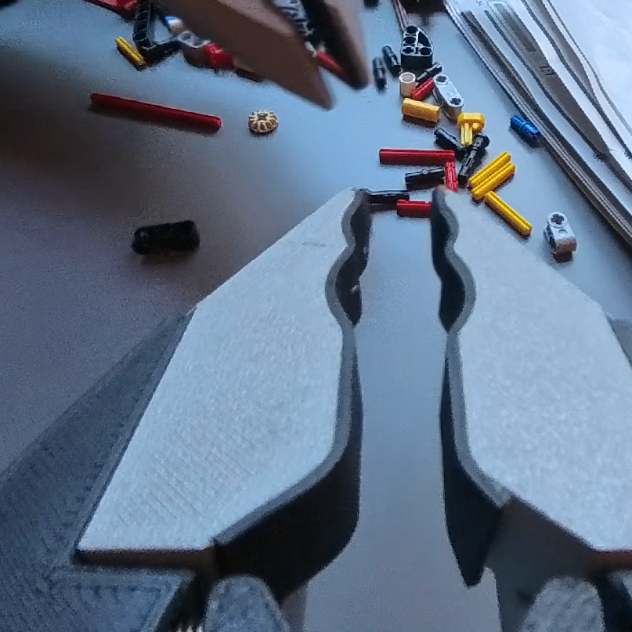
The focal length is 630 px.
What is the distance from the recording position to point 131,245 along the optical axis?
24.0cm

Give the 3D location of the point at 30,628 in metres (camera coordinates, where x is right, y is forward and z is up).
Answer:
(-0.025, 0.065, -0.028)

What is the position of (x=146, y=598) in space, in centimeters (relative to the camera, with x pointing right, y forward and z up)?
(-1.5, 6.5, -2.6)

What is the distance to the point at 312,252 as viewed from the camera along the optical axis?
0.365ft

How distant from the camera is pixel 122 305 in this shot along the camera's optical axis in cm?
23.6

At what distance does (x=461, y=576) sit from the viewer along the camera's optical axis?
166 mm

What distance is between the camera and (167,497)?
0.074 m

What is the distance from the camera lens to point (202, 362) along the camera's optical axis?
0.090m

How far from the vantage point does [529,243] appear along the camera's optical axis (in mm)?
226

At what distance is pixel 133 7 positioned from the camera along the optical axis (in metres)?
0.327

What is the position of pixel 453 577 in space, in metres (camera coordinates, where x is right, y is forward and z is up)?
(0.039, 0.174, -0.070)

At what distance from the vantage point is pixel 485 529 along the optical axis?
0.072 m
